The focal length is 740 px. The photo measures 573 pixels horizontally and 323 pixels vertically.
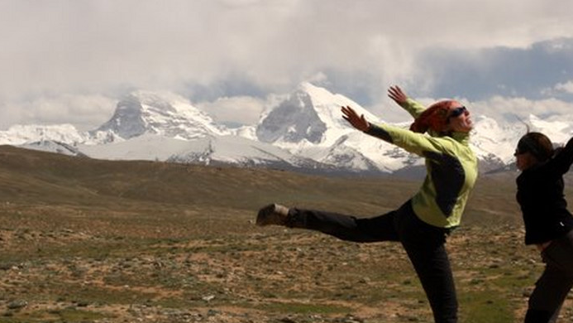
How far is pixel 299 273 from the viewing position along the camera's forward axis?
1562 inches

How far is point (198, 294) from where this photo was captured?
33.5m

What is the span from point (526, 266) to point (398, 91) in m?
33.2

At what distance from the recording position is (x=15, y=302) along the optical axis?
90.9 feet

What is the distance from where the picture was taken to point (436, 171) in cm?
708

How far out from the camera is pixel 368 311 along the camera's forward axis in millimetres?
30498

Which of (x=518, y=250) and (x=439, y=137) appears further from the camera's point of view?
(x=518, y=250)

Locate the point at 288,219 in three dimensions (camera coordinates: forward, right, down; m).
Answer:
(7.75, 0.03, 0.60)

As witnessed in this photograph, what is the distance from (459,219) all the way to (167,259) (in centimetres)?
3633

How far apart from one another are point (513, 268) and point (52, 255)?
28830 millimetres

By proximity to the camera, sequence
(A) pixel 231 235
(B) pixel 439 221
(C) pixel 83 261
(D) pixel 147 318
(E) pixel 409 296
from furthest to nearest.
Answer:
(A) pixel 231 235
(C) pixel 83 261
(E) pixel 409 296
(D) pixel 147 318
(B) pixel 439 221

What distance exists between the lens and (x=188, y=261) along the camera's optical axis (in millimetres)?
41749

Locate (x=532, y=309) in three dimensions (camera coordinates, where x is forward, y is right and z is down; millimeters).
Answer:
(7975, 2717, 1639)

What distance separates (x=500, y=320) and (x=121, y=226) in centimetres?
5626

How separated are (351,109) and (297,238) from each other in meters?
47.6

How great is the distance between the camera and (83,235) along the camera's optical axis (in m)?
63.3

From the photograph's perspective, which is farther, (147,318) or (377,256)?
(377,256)

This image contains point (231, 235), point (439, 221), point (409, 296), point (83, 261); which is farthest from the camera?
point (231, 235)

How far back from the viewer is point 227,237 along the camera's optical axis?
59.5m

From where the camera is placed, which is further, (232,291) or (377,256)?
(377,256)

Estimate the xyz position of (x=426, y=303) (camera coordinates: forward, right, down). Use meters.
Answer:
(31.86, 6.09, 6.19)

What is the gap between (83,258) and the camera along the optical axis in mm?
42694

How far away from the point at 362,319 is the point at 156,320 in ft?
27.0
